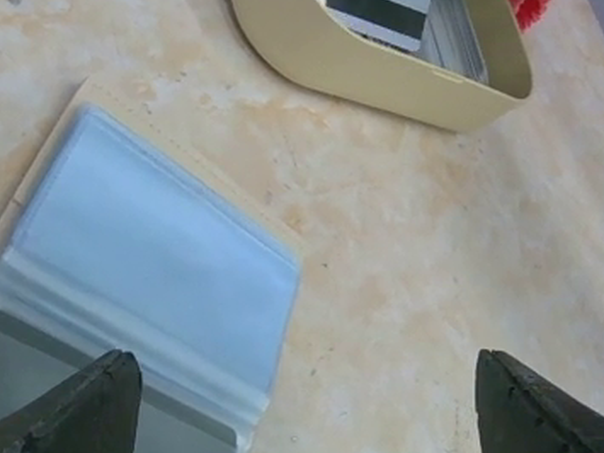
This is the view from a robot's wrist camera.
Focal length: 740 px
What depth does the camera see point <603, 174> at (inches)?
22.0 inches
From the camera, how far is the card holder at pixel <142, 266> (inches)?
9.0 inches
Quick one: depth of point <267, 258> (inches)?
10.5 inches
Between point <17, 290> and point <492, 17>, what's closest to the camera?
point <17, 290>
